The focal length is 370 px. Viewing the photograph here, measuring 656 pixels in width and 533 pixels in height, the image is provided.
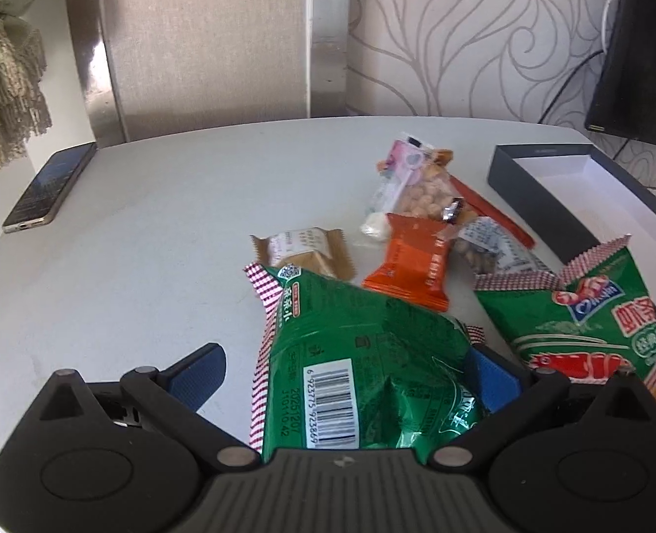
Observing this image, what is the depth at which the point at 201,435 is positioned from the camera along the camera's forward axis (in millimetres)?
69

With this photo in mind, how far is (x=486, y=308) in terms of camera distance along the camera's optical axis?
187mm

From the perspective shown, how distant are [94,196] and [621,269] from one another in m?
0.446

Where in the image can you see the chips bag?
(587,326)

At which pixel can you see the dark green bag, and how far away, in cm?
[366,366], 12.2 cm

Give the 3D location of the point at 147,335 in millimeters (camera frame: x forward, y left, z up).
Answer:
(214, 116, -44)

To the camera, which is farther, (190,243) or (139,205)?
(139,205)

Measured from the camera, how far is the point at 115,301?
23.1 cm

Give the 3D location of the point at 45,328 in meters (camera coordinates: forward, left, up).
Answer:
(0.211, 0.211, -0.046)

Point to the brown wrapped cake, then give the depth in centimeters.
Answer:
(302, 253), 21.9 centimeters

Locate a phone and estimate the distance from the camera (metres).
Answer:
(50, 187), 0.329 metres

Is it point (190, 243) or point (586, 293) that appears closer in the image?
point (586, 293)

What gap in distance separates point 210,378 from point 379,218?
0.180 meters

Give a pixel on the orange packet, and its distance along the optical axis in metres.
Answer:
[415, 262], 0.223 metres

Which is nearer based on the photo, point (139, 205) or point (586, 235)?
point (586, 235)

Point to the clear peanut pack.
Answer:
(420, 189)

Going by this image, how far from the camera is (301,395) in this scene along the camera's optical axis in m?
0.115

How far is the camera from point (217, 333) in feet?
0.712

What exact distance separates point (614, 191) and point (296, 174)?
0.364 meters

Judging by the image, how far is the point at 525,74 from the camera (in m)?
0.524

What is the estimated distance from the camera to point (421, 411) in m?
0.111

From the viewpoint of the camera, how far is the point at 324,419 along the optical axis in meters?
0.108

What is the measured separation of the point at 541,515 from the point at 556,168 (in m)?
0.413
